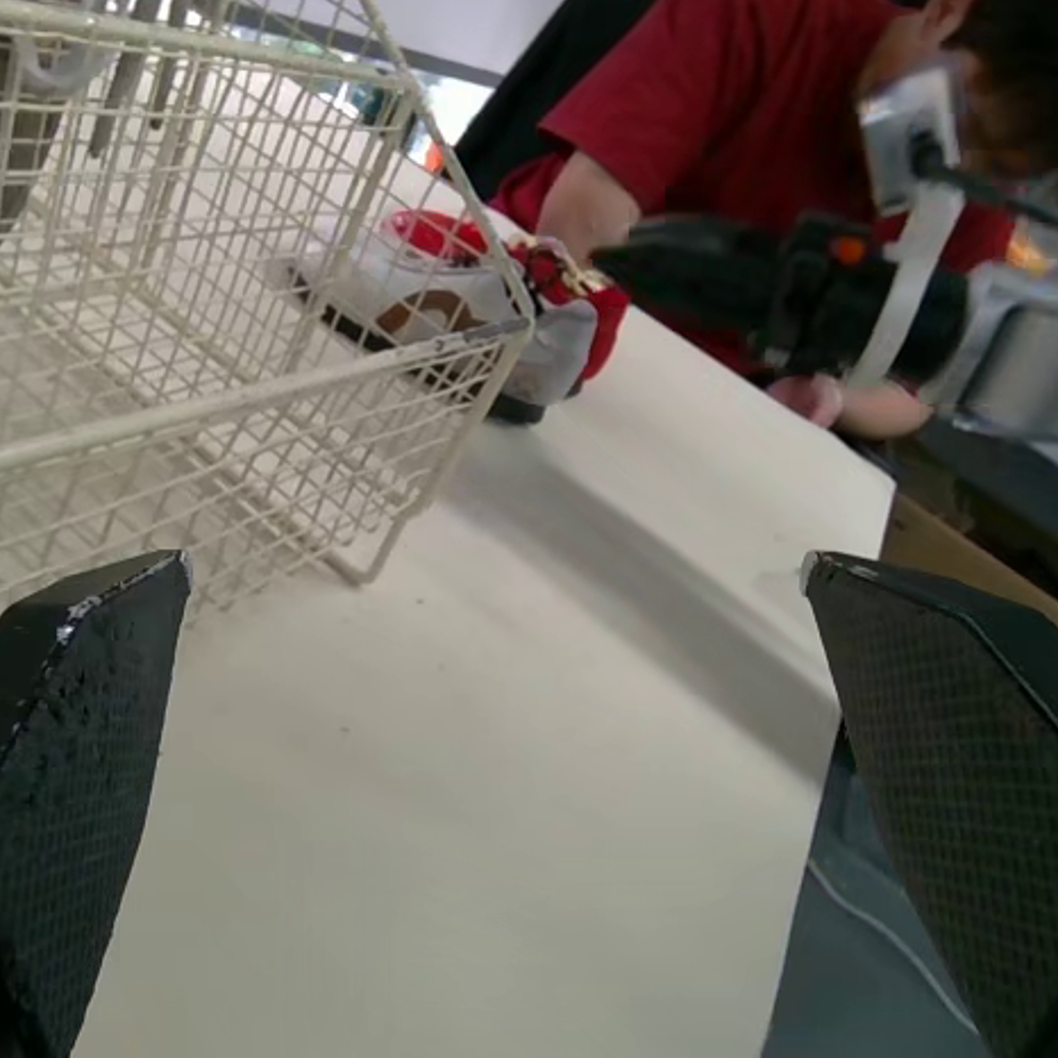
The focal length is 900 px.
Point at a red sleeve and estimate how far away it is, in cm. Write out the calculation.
Position in the image: (675, 82)
Endpoints: (632, 32), (731, 119)
Size in pixels = sqrt((731 - 632)**2 + (119 - 32)**2) = 132 px
True size ~ 13.0 cm
Distance = focal length * true size / size in pixels = 900 * 13.0 / 132 = 88.6 cm
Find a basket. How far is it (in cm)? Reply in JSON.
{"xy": [5, 353], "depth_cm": 29.8}
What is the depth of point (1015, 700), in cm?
6.7
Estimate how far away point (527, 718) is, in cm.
28.6
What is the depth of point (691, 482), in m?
0.49
